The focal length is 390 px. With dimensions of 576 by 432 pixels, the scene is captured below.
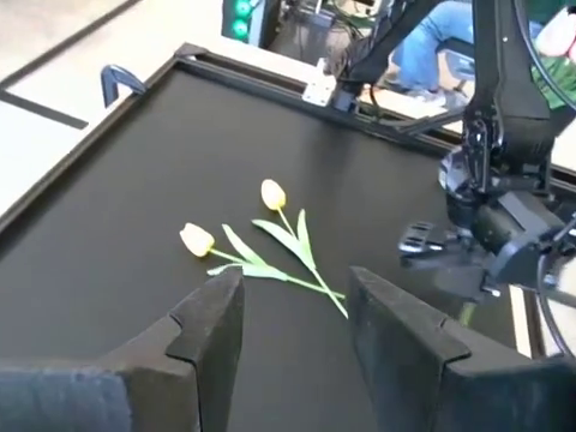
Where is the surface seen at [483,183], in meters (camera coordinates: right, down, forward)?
(0.185, -0.031, 0.381)

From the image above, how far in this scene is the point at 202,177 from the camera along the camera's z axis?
63.2cm

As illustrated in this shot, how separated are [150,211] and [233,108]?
0.30 m

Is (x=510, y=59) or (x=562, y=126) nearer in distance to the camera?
(x=510, y=59)

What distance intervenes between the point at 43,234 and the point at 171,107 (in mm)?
342

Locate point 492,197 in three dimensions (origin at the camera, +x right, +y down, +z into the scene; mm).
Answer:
(194, -18, 381)

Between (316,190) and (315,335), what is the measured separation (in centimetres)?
25.9

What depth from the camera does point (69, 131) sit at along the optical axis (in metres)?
1.84

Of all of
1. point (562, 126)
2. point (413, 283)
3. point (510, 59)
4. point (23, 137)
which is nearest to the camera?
point (510, 59)

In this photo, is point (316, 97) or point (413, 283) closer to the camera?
point (413, 283)

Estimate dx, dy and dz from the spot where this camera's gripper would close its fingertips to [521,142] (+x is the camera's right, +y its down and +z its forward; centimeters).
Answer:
(21.3, -8.9, 26.4)

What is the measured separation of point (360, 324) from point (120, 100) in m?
0.72

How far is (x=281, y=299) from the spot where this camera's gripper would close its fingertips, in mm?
419

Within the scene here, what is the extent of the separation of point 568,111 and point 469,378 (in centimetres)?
79.4

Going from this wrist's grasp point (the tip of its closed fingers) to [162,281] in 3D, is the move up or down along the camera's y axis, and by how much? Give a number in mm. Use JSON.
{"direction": "down", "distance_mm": 66}

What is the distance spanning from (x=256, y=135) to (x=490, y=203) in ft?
1.48

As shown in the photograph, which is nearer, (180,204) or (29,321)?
(29,321)

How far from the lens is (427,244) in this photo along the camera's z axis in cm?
50.5

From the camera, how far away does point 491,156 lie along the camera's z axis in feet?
1.25

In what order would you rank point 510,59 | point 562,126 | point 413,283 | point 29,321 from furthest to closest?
1. point 562,126
2. point 413,283
3. point 29,321
4. point 510,59

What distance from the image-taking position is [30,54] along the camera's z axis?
2178mm

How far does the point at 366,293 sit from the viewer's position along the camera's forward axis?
89mm

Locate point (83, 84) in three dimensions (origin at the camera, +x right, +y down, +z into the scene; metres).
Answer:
(-1.142, -0.733, 2.096)

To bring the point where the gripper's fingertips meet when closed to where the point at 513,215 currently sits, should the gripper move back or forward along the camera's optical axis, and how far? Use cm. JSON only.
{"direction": "forward", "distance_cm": 25.2}

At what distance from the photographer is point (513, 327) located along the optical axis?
1.864 ft

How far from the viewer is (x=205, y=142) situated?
689 millimetres

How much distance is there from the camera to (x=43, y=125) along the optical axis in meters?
1.83
